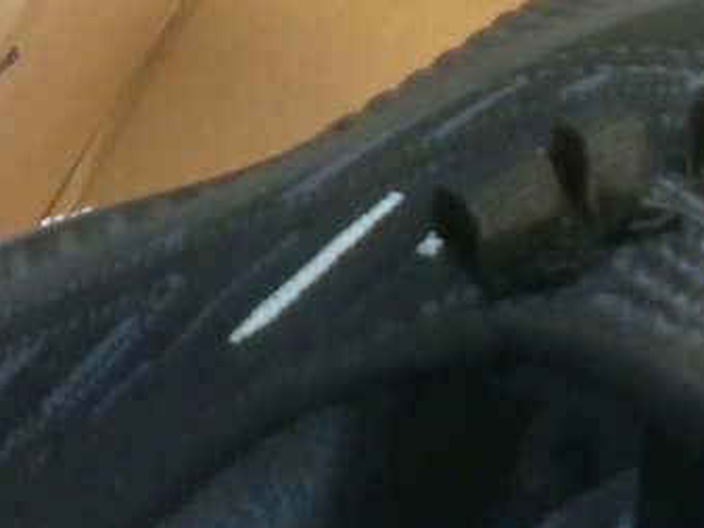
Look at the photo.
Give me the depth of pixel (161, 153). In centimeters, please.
It's roughly 39 centimeters from the lens.

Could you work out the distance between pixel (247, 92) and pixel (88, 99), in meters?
Around 0.05 meters, point to point.

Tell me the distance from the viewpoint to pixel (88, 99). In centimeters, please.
That's 37 centimeters.

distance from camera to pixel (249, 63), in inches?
16 inches or so.

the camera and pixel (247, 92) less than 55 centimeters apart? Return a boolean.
True

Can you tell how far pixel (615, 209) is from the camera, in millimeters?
About 111 millimeters from the camera.

